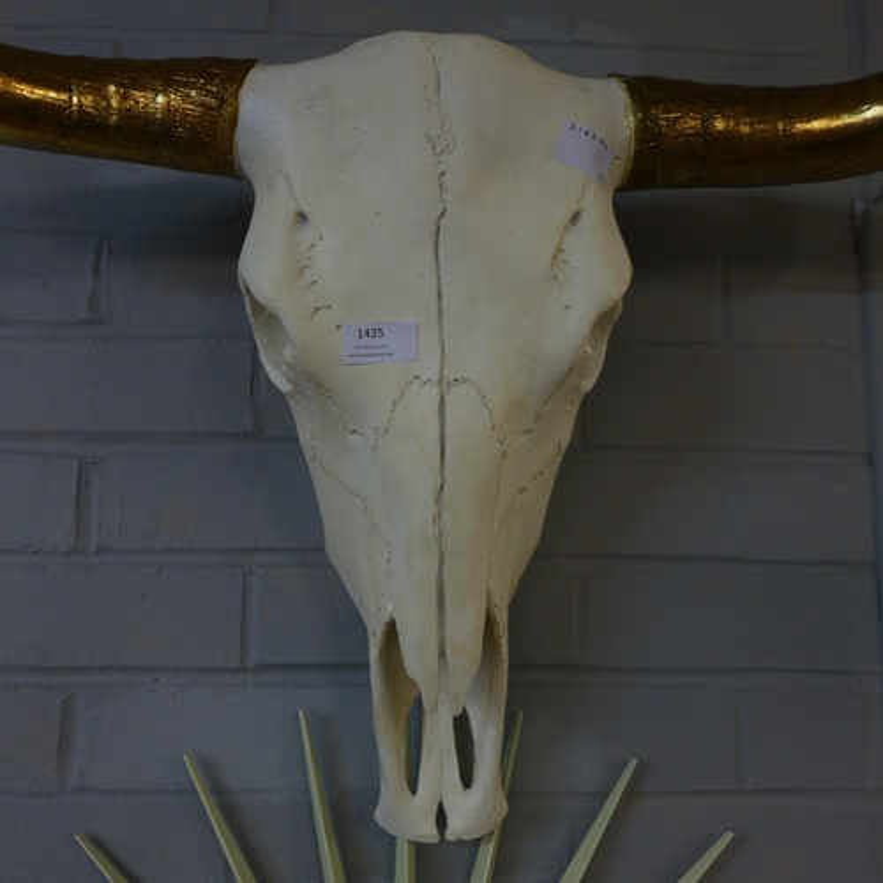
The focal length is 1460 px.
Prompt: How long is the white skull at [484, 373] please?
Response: 491 millimetres

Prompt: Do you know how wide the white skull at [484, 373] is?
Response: 209 millimetres

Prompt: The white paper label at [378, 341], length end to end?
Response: 43 millimetres

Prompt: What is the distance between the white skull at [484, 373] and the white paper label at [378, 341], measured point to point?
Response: 67 millimetres

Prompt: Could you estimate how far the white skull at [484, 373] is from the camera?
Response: 867 millimetres

